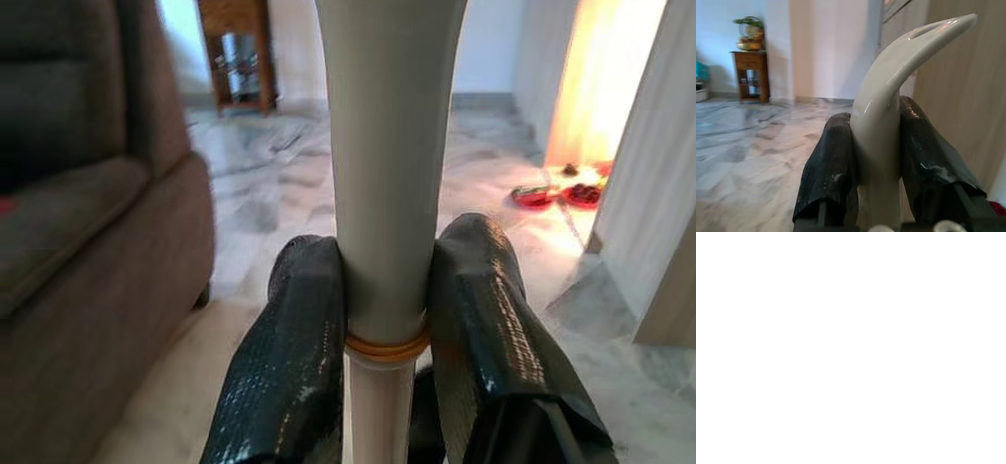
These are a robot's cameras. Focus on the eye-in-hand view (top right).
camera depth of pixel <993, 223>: 7 centimetres
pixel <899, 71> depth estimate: 6 centimetres
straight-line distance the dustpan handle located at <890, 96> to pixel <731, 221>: 116 centimetres
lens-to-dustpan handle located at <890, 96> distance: 6 centimetres
